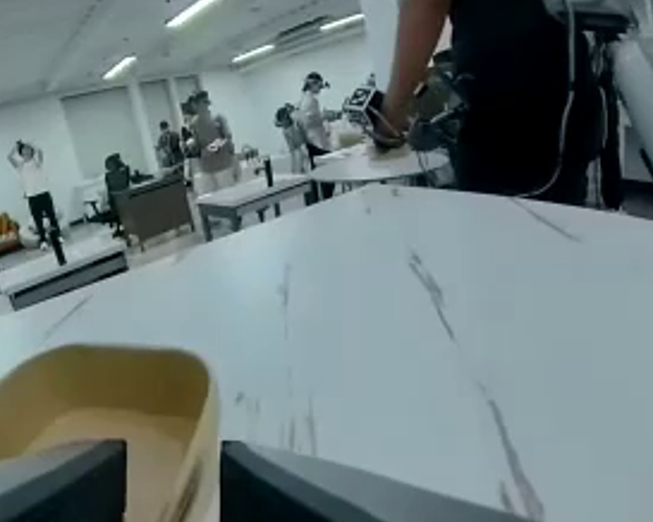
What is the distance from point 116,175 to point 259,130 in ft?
8.362

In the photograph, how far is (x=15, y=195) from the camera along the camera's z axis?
11.888 ft

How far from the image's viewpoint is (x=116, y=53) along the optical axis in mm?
3896

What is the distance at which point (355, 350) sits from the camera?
0.243 meters

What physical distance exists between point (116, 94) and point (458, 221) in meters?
5.275

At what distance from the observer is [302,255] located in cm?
40.8

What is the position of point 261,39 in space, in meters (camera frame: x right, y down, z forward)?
(-0.744, -3.324, 5.027)

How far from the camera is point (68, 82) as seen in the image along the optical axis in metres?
3.768

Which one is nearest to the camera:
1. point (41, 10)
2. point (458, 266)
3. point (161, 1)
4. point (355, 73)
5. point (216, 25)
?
point (458, 266)

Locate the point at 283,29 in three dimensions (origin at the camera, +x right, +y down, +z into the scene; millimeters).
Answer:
(-420, -3510, 5142)

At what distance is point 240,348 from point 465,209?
38.2 centimetres

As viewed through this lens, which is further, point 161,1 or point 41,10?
point 161,1

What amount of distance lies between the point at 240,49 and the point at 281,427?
227.83 inches

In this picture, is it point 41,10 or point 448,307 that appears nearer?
point 448,307

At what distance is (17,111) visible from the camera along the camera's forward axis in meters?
3.465

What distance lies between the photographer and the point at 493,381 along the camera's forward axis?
0.208 metres

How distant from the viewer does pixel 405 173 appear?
4.018 feet

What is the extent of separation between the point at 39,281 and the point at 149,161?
3.961 m

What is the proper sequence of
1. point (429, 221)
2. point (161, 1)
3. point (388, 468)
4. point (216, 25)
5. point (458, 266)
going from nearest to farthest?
point (388, 468), point (458, 266), point (429, 221), point (161, 1), point (216, 25)

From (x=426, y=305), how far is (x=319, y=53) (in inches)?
253.52

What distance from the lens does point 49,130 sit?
378.4 centimetres

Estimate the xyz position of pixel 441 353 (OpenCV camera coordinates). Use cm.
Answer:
(7.3, 5.6, 23.6)

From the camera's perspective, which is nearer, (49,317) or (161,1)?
(49,317)
